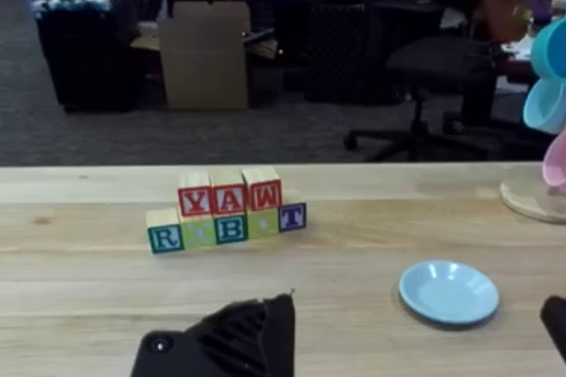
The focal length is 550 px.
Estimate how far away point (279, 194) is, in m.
0.516
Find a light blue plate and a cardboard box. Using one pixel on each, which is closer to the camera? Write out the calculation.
Light blue plate: pixel (448, 292), depth ≈ 46.1 cm
Cardboard box: pixel (200, 35), depth ≈ 292.4 cm
Compare the depths: 46.1 < 292.4
Closer: light blue plate
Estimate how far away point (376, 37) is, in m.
2.219
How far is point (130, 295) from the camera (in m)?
0.465
